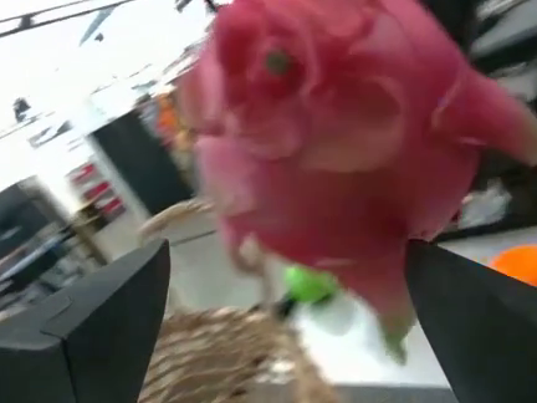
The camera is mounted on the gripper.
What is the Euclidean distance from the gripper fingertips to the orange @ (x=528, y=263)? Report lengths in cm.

41.3

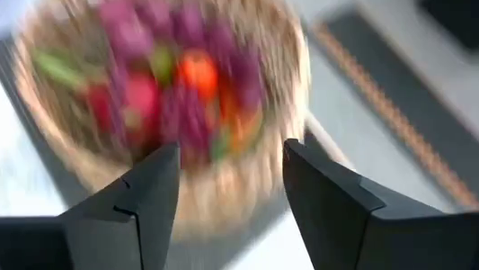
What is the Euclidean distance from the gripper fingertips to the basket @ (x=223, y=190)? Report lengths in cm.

13.4

